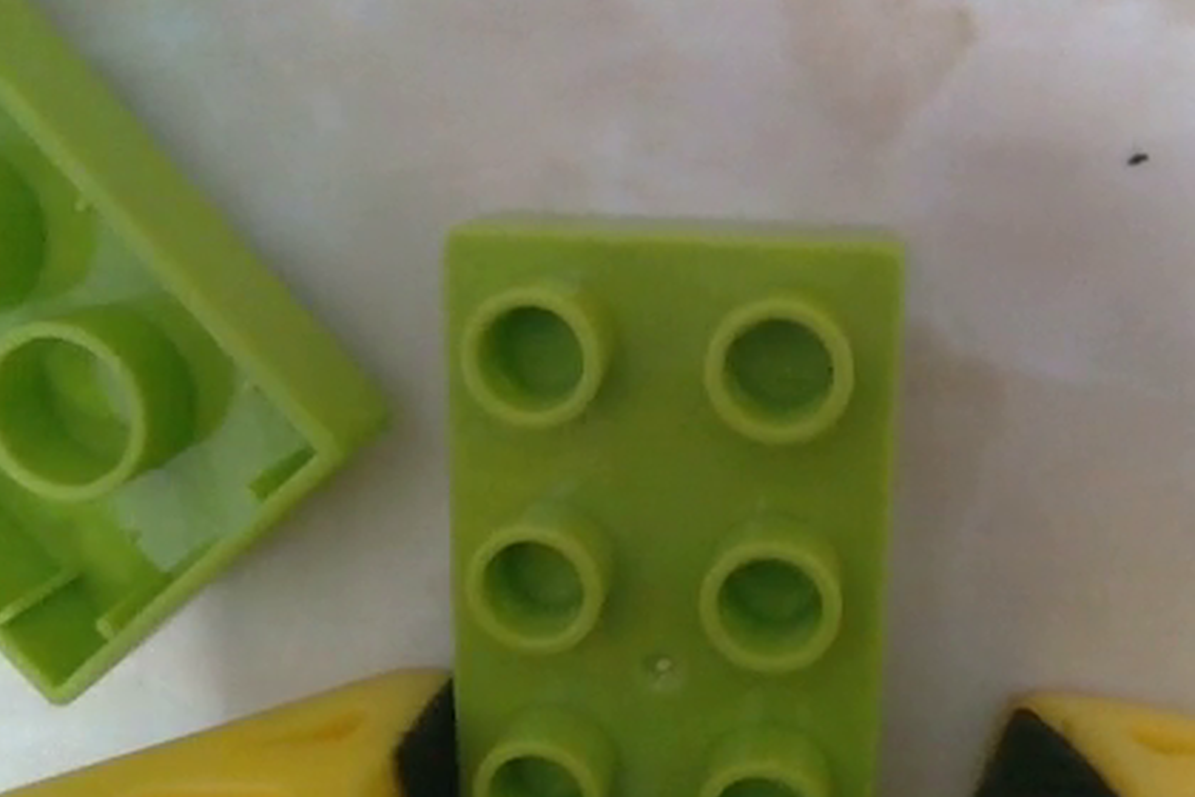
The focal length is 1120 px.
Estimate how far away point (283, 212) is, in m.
0.09
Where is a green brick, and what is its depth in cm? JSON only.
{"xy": [675, 388], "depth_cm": 7.3}
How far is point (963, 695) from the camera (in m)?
0.09
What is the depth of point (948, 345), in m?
0.08
